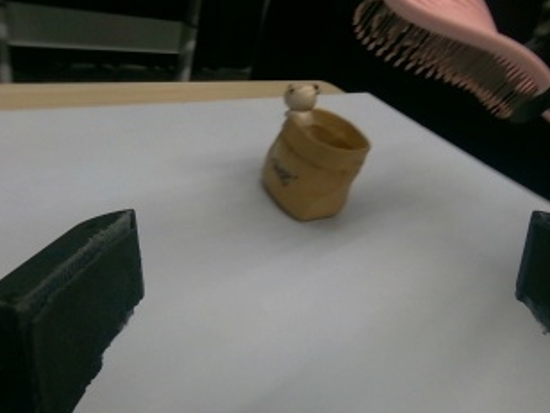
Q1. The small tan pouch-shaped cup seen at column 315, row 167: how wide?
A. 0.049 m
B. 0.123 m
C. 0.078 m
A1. C

